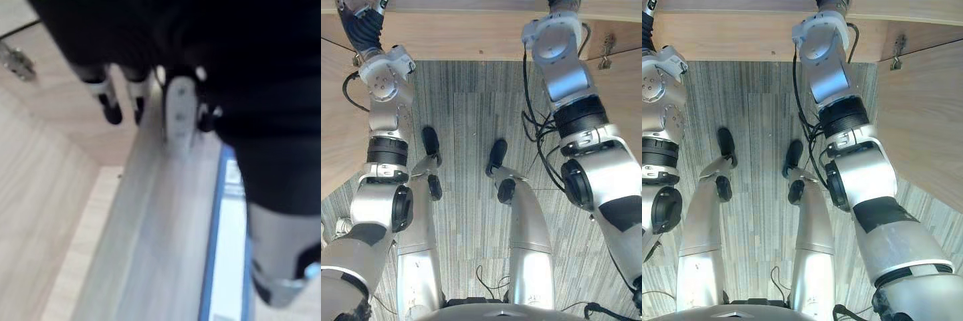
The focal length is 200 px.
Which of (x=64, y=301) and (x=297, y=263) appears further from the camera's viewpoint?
(x=64, y=301)

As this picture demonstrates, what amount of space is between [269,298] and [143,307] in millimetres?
54

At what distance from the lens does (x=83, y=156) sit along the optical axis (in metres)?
0.534

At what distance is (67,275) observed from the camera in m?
0.457

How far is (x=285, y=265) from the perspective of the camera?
0.219 ft

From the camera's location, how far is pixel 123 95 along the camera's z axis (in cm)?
31.6

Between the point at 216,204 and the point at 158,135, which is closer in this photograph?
the point at 158,135

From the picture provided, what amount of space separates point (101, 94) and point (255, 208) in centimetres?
10.5

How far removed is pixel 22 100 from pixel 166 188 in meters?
0.401

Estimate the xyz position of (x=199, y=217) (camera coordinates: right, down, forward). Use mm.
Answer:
(31, 45, 156)

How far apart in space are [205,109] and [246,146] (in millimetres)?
73

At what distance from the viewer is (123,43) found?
6.4 centimetres

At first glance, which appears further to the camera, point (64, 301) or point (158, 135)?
point (64, 301)

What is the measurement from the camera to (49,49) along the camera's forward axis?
0.915ft

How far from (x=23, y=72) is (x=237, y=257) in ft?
1.262

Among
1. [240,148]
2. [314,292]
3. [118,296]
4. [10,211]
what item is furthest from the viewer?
[10,211]

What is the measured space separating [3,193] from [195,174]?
15.40 inches

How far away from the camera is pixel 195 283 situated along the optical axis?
146 mm

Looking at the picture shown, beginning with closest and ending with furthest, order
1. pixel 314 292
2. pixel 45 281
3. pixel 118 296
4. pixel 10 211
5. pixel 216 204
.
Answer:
pixel 118 296, pixel 216 204, pixel 314 292, pixel 10 211, pixel 45 281

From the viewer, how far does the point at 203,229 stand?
16.3 centimetres

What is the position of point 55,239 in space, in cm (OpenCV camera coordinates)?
(-24.0, 18.2, 47.1)

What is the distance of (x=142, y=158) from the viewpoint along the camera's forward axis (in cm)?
11.8

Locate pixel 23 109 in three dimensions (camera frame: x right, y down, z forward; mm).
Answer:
(-266, -99, 408)
